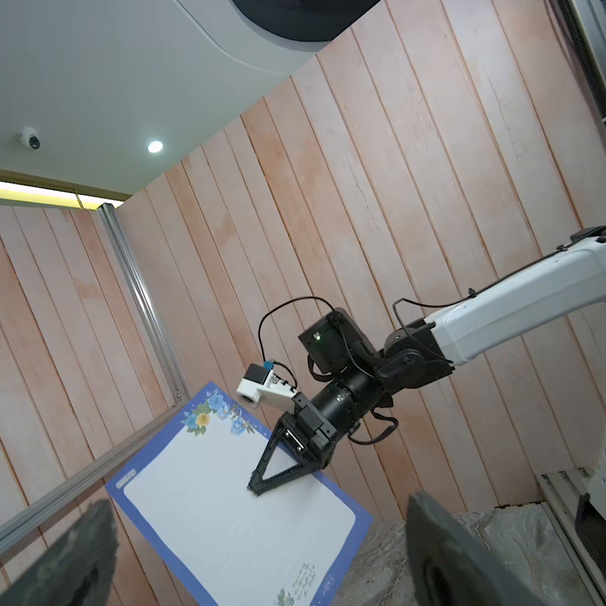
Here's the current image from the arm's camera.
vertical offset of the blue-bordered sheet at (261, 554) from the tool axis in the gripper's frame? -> down 0.247 m
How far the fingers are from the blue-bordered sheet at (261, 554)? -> 0.280 m
